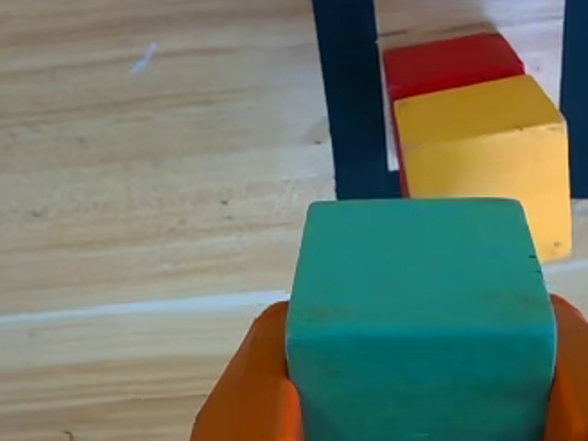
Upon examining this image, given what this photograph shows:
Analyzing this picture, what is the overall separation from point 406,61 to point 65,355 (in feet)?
0.626

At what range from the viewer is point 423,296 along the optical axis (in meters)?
0.110

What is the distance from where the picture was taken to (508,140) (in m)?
0.170

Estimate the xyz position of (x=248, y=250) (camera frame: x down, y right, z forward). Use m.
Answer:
(0.012, -0.017, 0.280)

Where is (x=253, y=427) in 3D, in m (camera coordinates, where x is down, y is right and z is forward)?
(0.030, -0.006, 0.102)

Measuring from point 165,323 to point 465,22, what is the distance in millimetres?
167

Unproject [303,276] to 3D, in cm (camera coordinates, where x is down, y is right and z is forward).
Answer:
(0.9, 0.2, 11.7)

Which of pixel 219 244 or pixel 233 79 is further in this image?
pixel 219 244

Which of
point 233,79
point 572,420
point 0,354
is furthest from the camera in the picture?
point 0,354

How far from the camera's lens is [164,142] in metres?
0.262

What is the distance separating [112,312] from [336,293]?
20.3cm

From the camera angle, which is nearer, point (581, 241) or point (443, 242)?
point (443, 242)

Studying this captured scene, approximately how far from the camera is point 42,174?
27.1 centimetres

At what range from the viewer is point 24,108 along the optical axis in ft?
0.852

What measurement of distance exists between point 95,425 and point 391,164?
0.185 meters

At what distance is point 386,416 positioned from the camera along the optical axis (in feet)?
0.369

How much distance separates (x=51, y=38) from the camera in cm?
24.8

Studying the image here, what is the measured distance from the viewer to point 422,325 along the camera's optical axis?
10.5 centimetres

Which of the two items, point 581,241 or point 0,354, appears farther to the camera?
point 0,354

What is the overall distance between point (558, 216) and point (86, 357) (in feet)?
0.701

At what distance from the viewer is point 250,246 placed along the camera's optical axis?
0.280 m

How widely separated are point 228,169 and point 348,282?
6.16 inches

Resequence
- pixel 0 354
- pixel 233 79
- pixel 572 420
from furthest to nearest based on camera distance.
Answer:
pixel 0 354
pixel 233 79
pixel 572 420
